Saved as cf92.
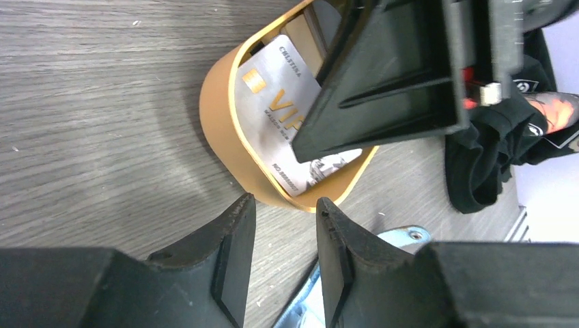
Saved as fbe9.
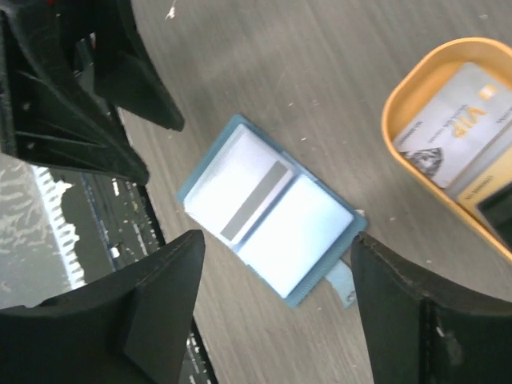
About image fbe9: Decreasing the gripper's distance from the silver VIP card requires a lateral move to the right.
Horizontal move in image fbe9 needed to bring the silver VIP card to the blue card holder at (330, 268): left.
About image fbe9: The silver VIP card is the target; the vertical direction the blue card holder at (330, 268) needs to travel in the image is up.
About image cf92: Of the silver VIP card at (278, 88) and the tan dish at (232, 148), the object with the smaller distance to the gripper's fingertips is the tan dish.
